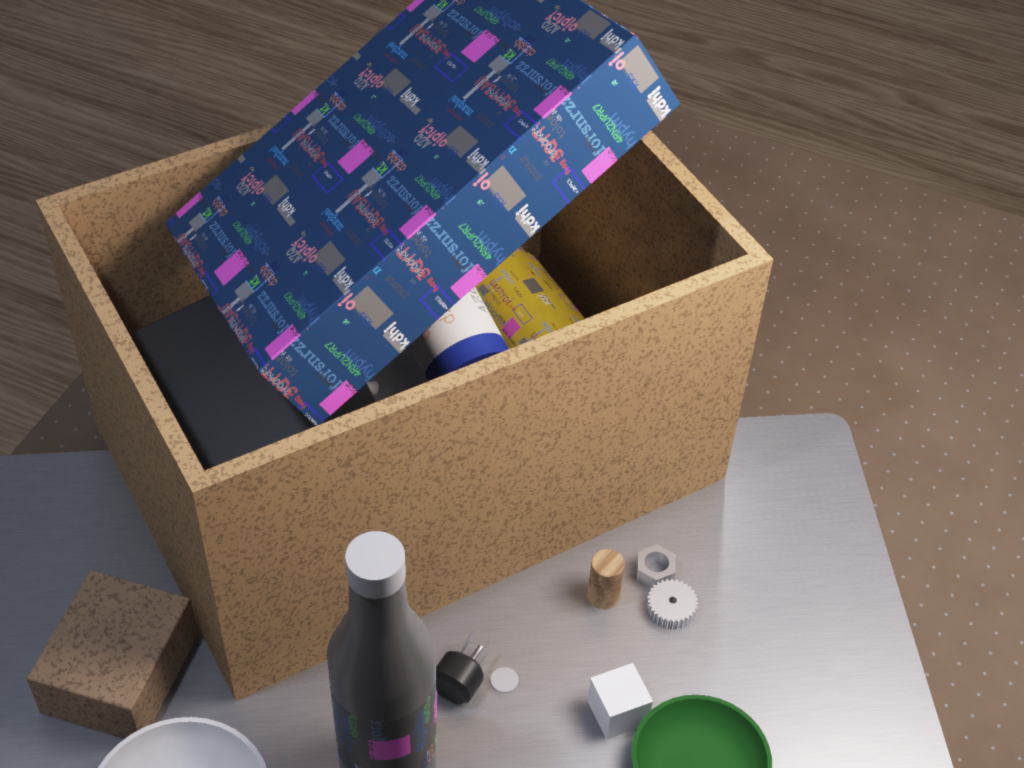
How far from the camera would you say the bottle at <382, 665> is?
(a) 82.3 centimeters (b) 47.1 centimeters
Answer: (a) 82.3 centimeters
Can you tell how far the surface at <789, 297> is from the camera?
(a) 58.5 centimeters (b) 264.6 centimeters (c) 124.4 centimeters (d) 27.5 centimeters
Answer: (c) 124.4 centimeters
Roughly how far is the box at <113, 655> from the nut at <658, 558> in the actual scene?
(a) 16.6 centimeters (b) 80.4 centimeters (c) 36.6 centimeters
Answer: (c) 36.6 centimeters
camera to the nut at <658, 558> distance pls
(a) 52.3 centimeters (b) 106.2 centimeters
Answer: (b) 106.2 centimeters
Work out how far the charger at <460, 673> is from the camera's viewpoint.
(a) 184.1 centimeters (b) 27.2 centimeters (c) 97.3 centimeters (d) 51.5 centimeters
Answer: (c) 97.3 centimeters
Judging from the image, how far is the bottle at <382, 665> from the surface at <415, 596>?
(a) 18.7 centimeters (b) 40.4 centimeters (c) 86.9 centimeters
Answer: (a) 18.7 centimeters
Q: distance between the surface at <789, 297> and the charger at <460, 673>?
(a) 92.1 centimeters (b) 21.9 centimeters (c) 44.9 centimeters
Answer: (c) 44.9 centimeters
